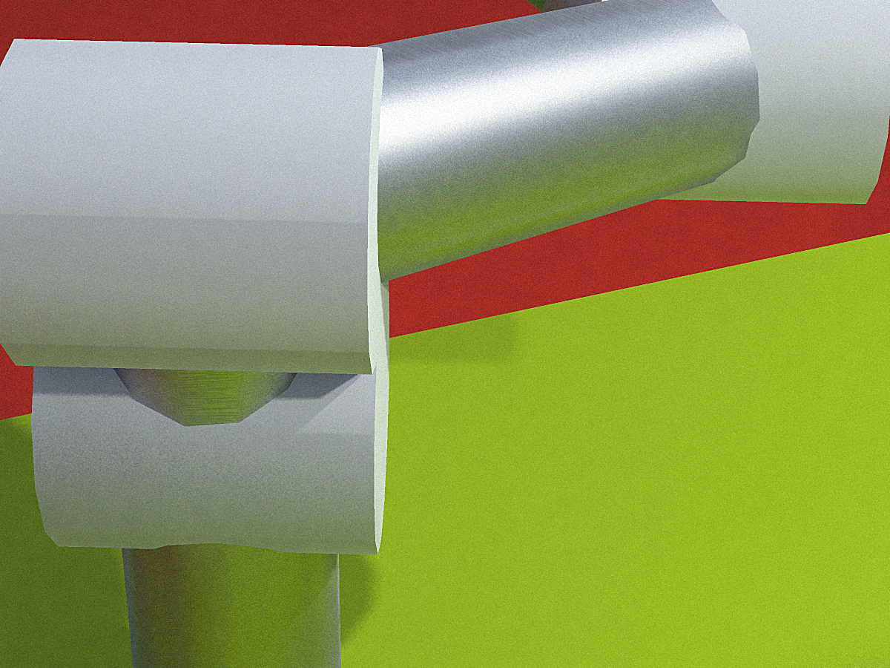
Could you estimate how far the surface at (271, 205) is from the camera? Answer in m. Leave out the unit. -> 0.522
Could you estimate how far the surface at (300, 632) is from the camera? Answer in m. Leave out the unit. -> 0.652
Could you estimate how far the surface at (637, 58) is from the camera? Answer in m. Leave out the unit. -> 0.652
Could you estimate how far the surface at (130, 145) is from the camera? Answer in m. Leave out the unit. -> 0.524
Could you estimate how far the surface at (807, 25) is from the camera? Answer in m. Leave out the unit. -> 0.692
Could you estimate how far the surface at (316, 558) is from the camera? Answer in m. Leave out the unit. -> 0.644
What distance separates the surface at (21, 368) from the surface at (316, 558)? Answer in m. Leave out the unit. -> 1.649
